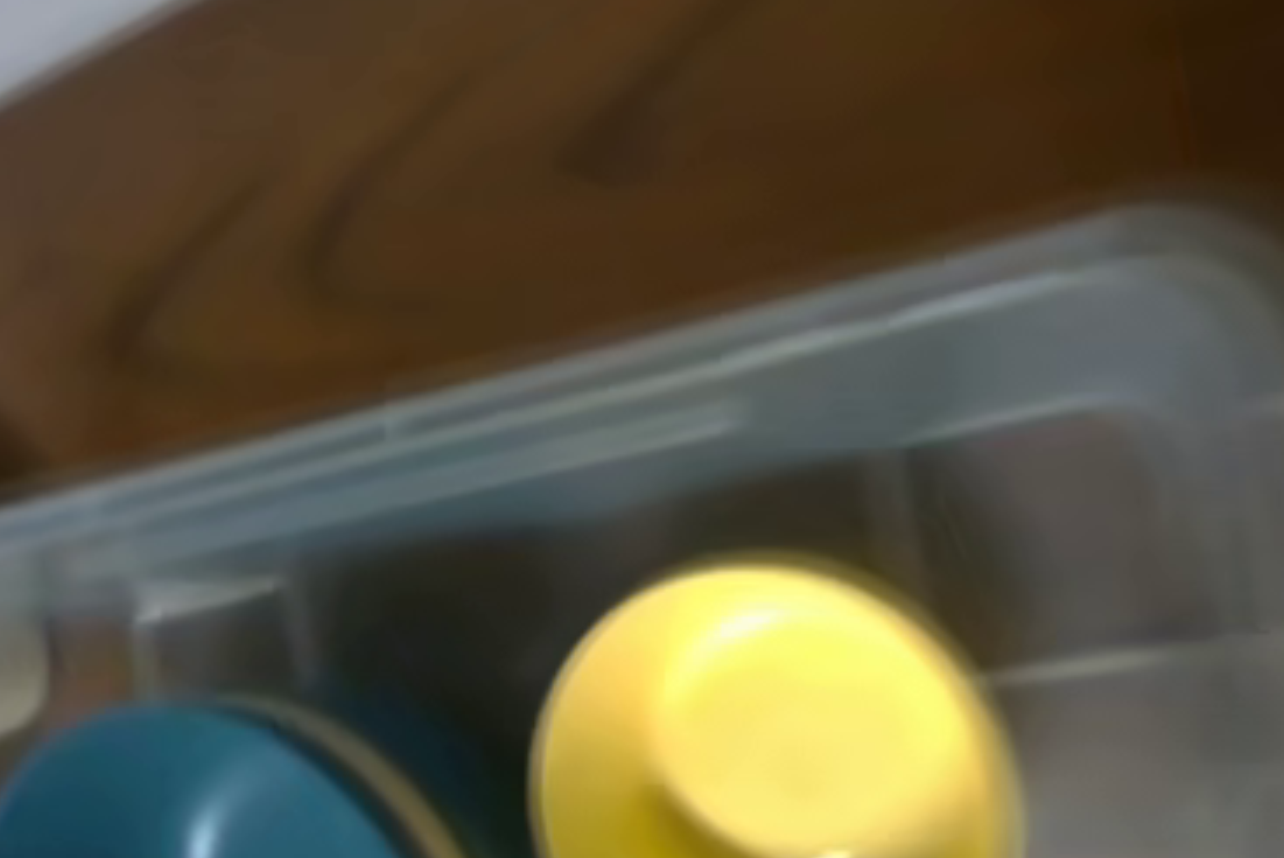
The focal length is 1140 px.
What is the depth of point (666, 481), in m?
0.333
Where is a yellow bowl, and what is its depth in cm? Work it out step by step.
Pixel: (778, 814)
Opposite edges: (537, 803), (1019, 803)
Span in pixels = 1019 − 537 = 482 px
Real span ≈ 11.9 cm
Distance from the camera = focal length × real span ÷ span in pixels = 1140 × 11.9 ÷ 482 = 28.1 cm
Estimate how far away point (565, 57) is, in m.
0.333
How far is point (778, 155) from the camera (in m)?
0.315
